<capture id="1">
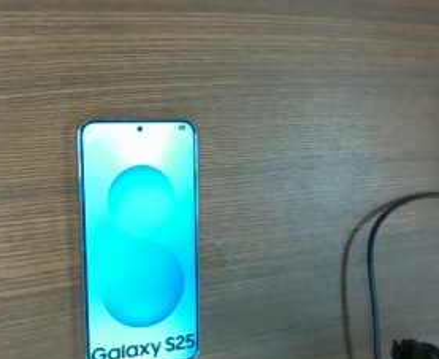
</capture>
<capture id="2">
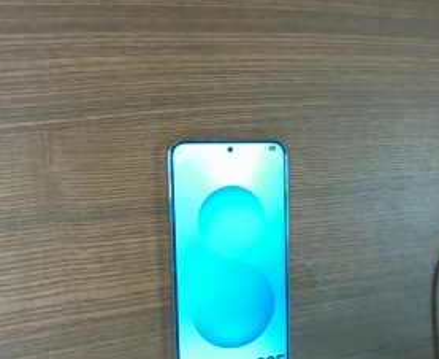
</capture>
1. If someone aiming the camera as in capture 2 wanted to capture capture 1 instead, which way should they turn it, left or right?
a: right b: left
a
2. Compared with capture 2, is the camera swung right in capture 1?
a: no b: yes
b
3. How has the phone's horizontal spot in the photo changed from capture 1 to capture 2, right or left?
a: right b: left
a
